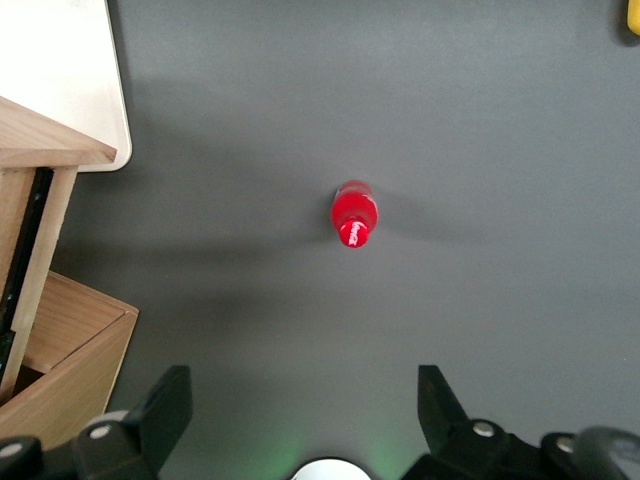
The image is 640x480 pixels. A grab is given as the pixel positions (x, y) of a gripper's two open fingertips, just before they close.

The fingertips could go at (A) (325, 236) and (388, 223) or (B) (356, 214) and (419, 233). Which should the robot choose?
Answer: A

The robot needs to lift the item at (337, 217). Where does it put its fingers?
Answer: [[323, 211], [386, 229]]

